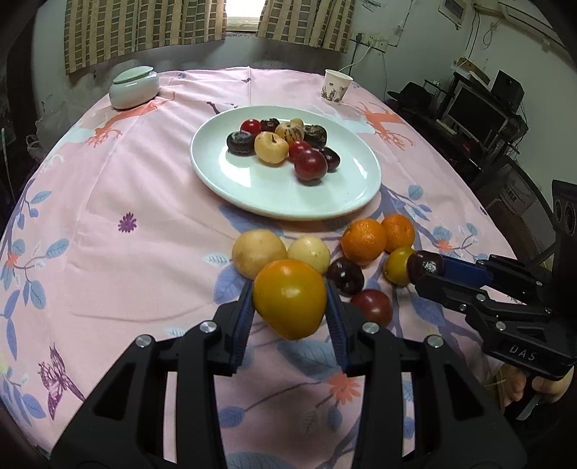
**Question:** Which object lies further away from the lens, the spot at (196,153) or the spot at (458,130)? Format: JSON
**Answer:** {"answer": "spot at (458,130)"}

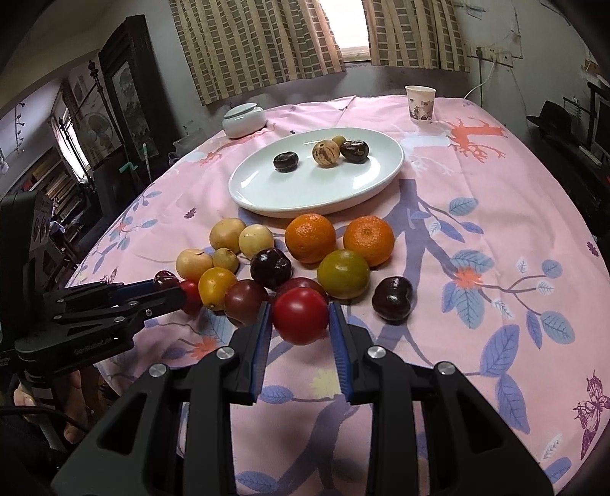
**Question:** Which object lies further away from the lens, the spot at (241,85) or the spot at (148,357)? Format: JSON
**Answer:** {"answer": "spot at (241,85)"}

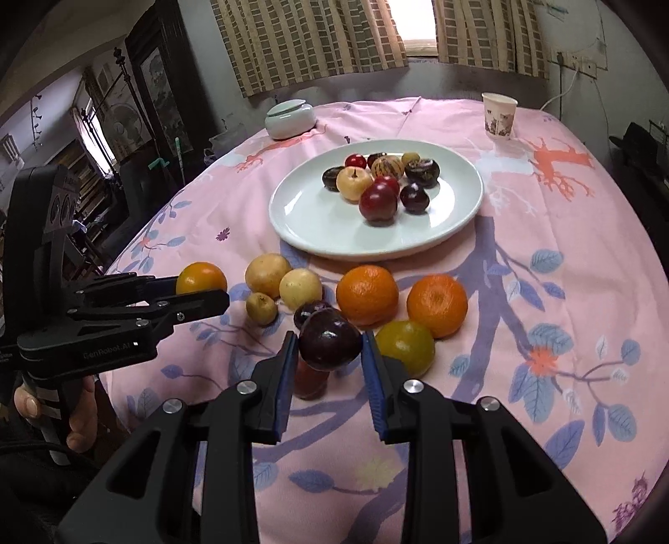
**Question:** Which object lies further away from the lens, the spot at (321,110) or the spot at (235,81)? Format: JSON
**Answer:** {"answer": "spot at (235,81)"}

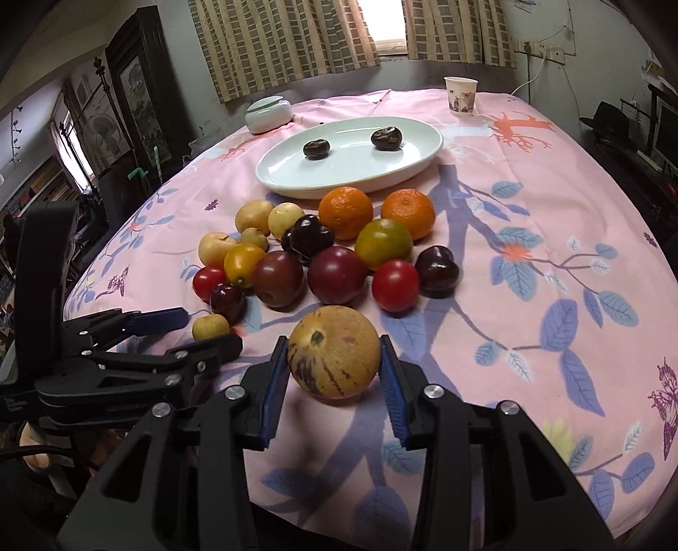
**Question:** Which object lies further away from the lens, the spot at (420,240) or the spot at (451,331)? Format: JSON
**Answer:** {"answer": "spot at (420,240)"}

